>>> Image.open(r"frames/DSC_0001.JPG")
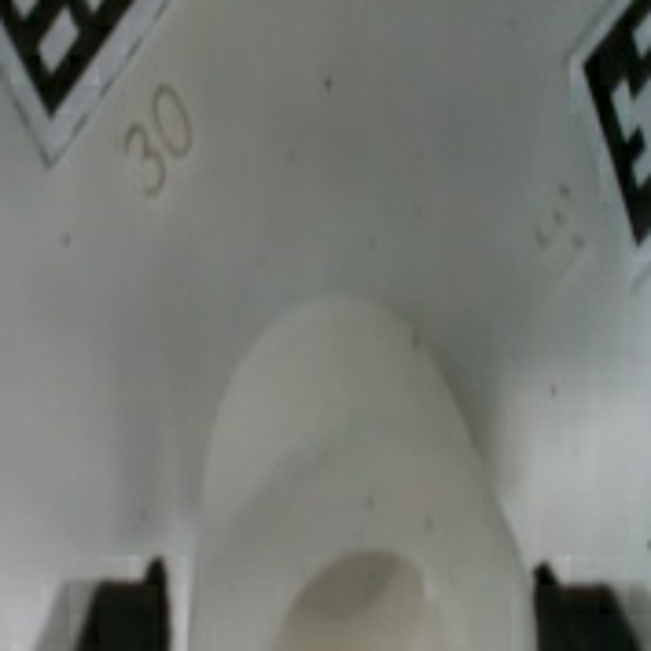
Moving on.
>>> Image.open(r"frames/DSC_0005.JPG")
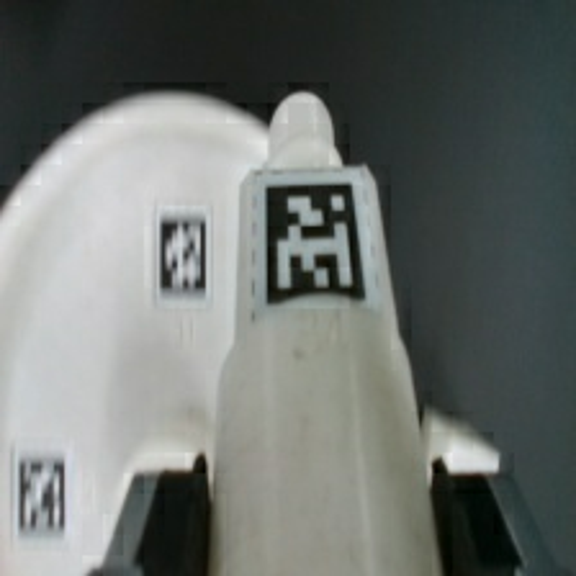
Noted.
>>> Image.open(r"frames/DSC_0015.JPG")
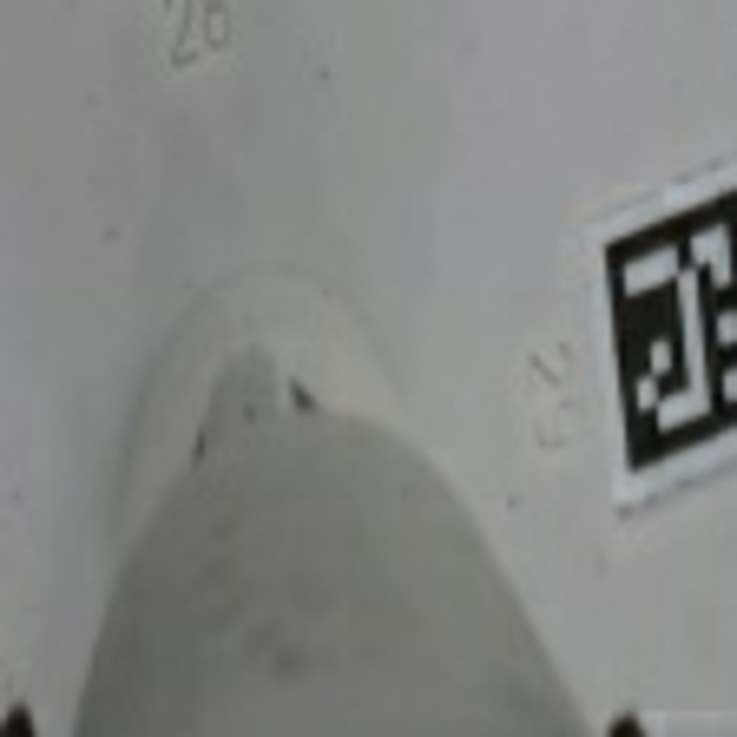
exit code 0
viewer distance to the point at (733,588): 16.1 cm
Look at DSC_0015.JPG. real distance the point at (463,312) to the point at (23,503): 6.4 cm
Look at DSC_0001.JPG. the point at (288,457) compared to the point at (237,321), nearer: the point at (288,457)
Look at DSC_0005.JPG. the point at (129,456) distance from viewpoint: 18.2 cm
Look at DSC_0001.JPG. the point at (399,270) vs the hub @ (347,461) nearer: the hub @ (347,461)
